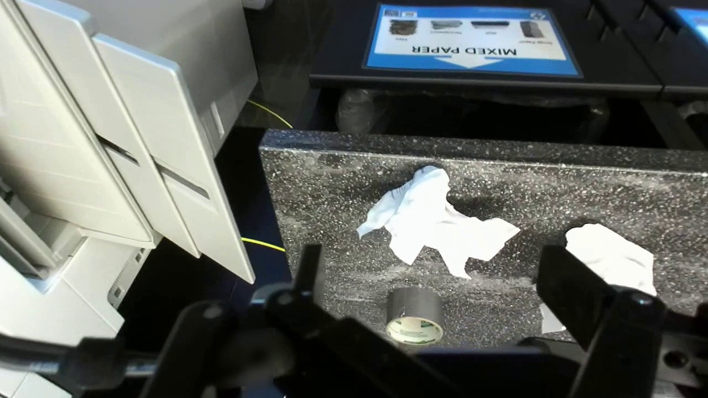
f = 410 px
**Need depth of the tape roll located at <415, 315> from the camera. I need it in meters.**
0.579

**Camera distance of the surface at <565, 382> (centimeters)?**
8.5

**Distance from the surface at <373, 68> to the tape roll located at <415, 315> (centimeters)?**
35.3

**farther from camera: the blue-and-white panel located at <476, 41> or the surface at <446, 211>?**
blue-and-white panel located at <476, 41>

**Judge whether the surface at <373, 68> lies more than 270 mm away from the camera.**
yep

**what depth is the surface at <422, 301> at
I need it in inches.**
22.9

